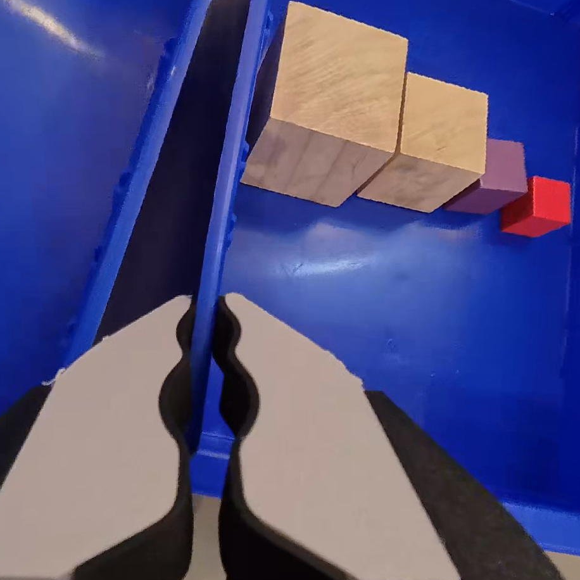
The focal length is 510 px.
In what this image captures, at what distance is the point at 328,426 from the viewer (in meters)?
0.09

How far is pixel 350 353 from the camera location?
0.24 metres

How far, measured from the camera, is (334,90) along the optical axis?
0.21m

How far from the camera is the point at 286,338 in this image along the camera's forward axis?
109 millimetres

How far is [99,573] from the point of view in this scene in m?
0.06

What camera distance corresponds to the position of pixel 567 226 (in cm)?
29.5

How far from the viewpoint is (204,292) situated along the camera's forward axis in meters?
0.12

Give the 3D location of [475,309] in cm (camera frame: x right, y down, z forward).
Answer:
(8.7, 1.3, 26.5)

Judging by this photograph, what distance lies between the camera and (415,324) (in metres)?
0.25

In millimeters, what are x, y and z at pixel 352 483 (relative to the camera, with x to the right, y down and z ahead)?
(9, 29, 76)

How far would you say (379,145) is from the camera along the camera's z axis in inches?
8.22

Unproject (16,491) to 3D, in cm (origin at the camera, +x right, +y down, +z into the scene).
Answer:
(-3.9, 2.9, 6.5)
